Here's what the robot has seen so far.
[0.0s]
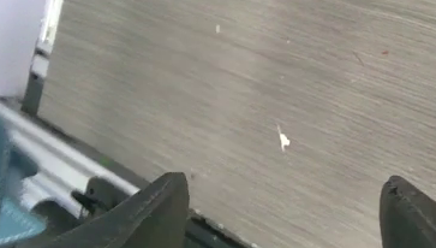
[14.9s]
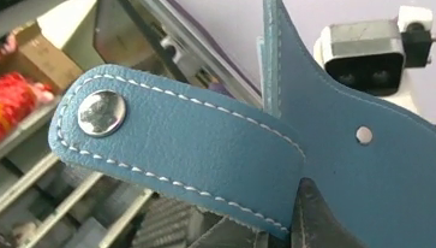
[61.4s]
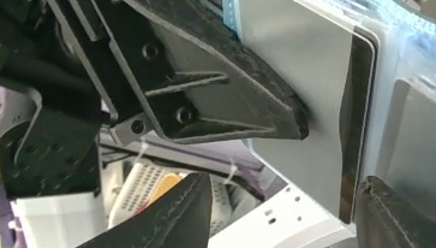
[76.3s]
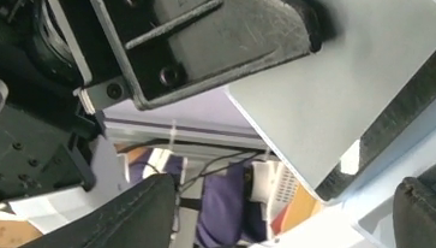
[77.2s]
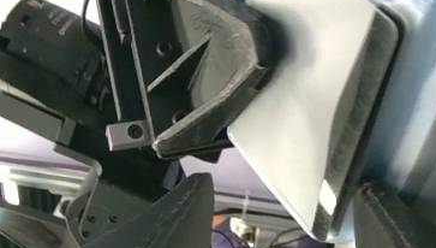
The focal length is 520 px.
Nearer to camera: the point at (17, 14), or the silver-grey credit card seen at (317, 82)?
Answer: The silver-grey credit card seen at (317, 82).
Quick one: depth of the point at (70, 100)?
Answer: 29.9 cm.
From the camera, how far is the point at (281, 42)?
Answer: 13.7 cm.
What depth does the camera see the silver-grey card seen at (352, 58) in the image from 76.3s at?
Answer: 13.3 cm.
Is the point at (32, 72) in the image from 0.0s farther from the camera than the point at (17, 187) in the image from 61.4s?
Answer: Yes.
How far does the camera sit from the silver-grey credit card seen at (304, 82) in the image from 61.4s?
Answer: 15.8 cm.
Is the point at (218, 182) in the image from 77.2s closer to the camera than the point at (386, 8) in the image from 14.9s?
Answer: No.
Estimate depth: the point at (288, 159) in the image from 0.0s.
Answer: 43.5 cm.
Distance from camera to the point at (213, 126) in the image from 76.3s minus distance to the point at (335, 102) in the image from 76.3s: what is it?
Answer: 58.6 cm.
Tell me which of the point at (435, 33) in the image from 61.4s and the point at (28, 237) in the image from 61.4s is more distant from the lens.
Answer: The point at (28, 237) in the image from 61.4s.
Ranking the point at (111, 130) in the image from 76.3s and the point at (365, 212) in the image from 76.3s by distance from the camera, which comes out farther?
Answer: The point at (111, 130) in the image from 76.3s.
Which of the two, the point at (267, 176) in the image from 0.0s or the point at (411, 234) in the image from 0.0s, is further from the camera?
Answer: The point at (267, 176) in the image from 0.0s.
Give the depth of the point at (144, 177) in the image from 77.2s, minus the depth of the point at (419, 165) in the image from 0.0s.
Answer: -5.1 cm.
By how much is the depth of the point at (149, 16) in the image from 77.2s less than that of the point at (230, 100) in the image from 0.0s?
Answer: 26.3 cm.
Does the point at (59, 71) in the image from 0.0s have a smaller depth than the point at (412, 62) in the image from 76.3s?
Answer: No.
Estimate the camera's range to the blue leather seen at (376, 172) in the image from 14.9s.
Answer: 16.7 cm.
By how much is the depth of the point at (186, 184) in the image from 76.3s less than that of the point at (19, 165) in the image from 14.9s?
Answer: 322.1 cm.
